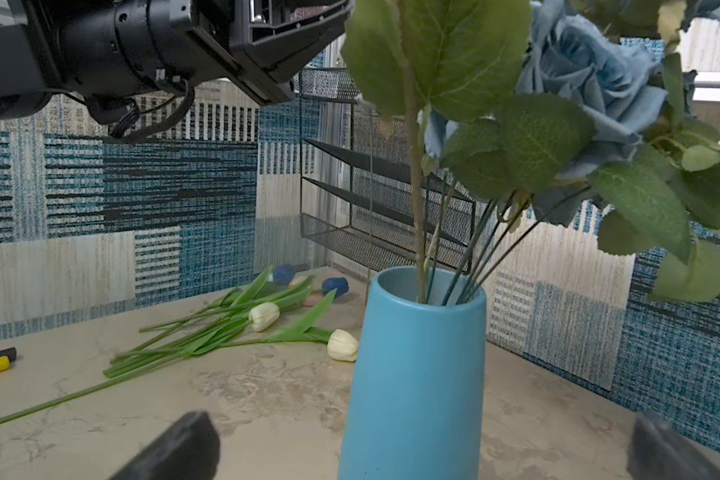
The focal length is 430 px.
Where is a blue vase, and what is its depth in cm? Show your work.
Location: (408, 460)
Edges: (346, 423), (479, 431)
Span in the image = sqrt((479 - 346)^2 + (431 - 423)^2) = 133 px
Actual span: about 7.8 cm
Distance = focal length * actual span / span in the image = 430 * 7.8 / 133 = 25.2 cm
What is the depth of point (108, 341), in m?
0.571
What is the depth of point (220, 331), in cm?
59.6
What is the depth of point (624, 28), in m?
0.225
